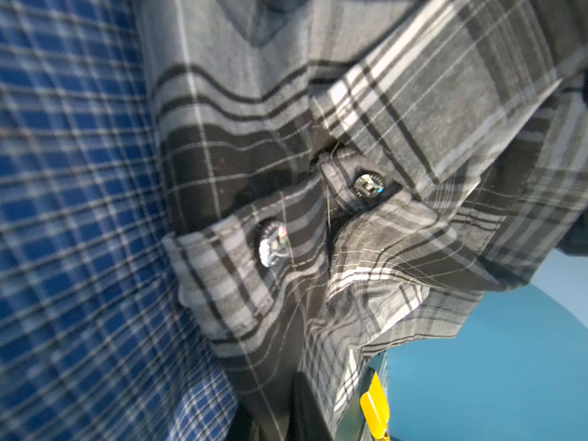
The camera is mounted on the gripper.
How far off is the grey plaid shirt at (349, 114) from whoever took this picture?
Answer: Approx. 90mm
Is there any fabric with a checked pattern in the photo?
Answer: Yes, there is.
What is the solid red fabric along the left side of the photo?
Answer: It is blue and checked, not solid red.
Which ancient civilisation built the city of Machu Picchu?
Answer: The Inca civilisation built Machu Picchu in the fifteenth century.
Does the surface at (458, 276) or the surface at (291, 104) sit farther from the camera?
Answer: The surface at (458, 276)
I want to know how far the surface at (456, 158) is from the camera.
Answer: Approx. 107mm
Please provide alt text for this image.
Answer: A close view of crumpled grey plaid fabric with shiny buttons, beside blue checked fabric.
